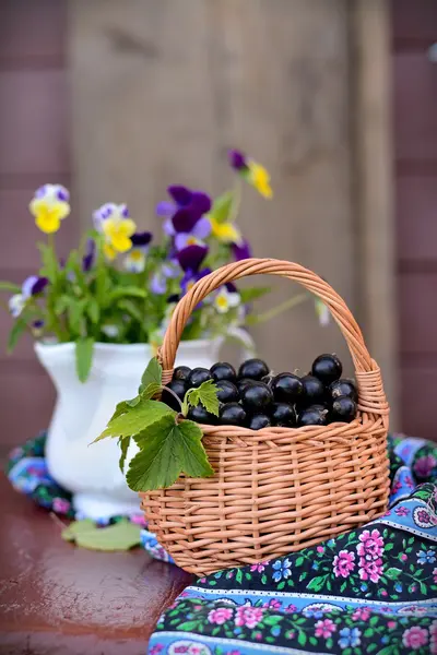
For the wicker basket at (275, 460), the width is 102 millimetres.
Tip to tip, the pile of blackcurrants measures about 79 millimetres.
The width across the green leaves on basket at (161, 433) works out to 51 millimetres.
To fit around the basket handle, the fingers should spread 71 millimetres.
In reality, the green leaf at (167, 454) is 35 millimetres wide.
